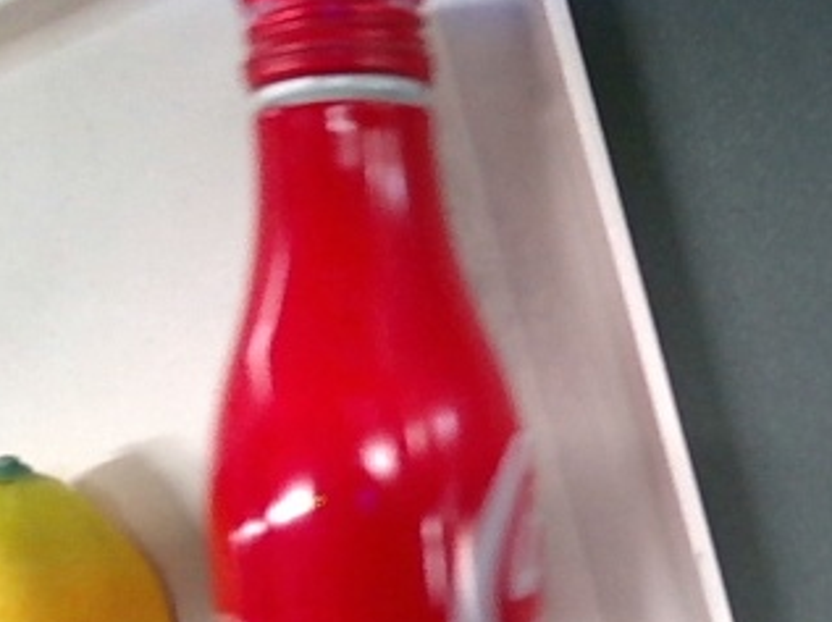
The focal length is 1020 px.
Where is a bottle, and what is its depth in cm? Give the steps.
Pixel: (389, 607)
Edge pixels: (212, 522), (537, 510)
Span in the image = √((537 − 212)² + (522 − 510)²) = 325 px
Actual span ≈ 4.8 cm
Distance from the camera = focal length × actual span / span in the image = 1020 × 4.8 / 325 = 15.1 cm
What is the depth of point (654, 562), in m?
0.17
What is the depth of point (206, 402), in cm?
19.5
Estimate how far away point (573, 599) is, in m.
0.18
